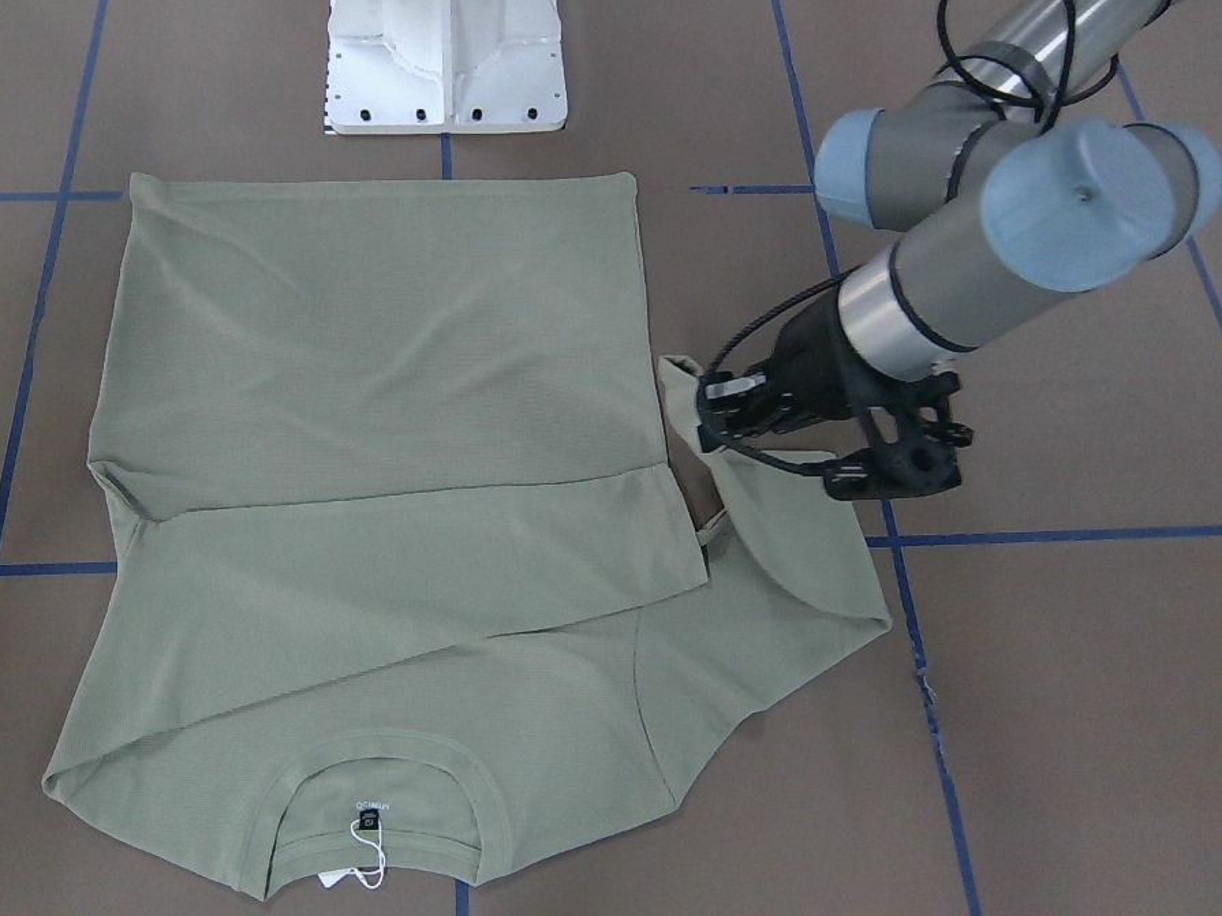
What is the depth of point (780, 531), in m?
0.844
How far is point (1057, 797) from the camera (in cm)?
77.4
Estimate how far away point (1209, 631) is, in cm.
84.3
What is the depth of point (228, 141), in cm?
101.7
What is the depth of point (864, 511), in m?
0.868
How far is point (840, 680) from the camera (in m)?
0.807
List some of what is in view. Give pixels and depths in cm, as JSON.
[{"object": "olive green long-sleeve shirt", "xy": [413, 586], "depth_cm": 81.5}, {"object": "white shirt neck tag", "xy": [366, 829], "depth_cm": 73.5}]
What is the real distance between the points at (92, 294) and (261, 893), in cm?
57.6
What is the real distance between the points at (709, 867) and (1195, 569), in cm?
52.6
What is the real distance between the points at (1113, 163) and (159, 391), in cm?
76.7
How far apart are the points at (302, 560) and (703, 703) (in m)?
0.362
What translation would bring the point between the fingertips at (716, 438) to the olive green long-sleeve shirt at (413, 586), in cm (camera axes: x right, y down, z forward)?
-24.1, 12.8, 9.9
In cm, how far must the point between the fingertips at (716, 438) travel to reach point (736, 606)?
18.6
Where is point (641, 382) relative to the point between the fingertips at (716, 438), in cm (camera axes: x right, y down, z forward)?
-3.2, -5.2, 19.0
